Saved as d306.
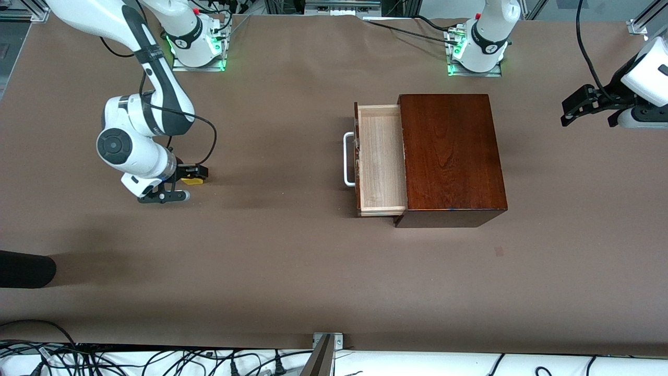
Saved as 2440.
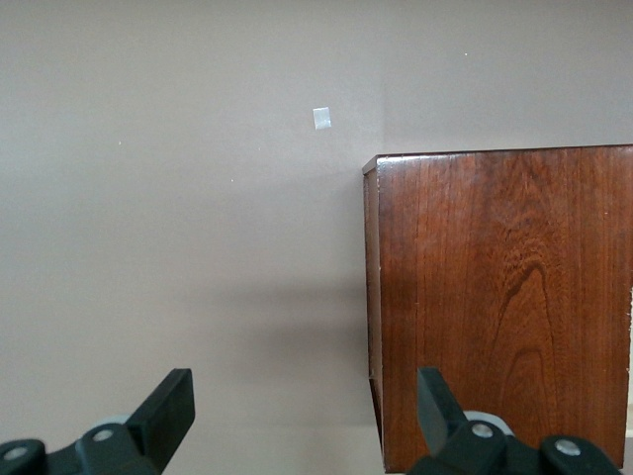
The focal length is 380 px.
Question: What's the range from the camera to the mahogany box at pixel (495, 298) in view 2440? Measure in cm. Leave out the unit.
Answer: 38.9

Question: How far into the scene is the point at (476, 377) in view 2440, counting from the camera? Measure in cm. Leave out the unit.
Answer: 40.0

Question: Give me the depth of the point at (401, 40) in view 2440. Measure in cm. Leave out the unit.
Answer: 55.3

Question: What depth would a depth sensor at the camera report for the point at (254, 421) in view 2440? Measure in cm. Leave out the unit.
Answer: 63.8

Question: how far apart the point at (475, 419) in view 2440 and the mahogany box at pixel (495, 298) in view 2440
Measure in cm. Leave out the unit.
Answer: 27.7

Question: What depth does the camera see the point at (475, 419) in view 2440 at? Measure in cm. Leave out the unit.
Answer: 13.9

